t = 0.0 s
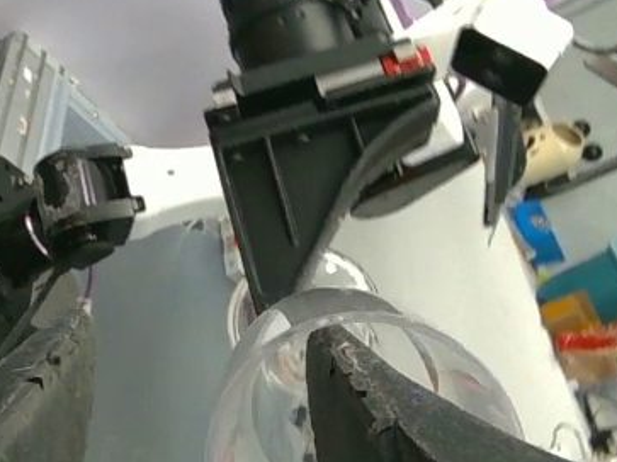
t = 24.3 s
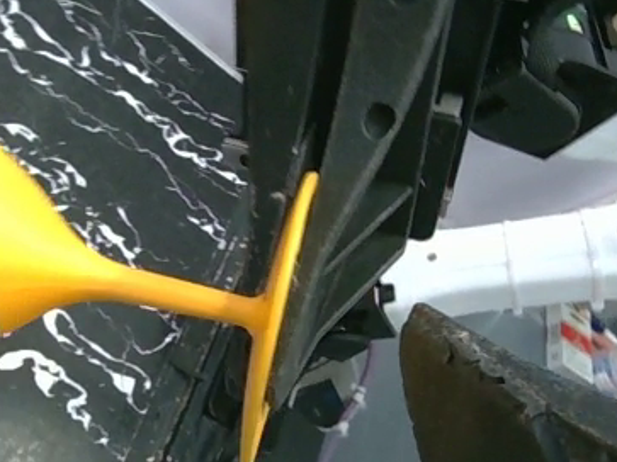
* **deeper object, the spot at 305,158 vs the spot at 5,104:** the spot at 5,104
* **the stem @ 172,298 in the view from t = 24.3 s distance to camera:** 18.4 cm
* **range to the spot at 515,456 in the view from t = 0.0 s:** 7.7 cm
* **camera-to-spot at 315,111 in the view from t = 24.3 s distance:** 20.1 cm
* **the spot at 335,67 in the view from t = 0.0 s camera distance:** 32.0 cm
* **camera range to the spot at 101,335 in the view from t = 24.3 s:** 53.7 cm
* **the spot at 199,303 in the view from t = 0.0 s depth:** 90.8 cm
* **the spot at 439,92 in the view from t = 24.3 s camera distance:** 22.8 cm
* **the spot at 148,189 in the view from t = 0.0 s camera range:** 57.0 cm
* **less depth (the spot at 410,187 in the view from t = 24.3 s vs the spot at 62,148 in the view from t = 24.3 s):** the spot at 410,187 in the view from t = 24.3 s
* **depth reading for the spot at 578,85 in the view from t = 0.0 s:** 336.2 cm
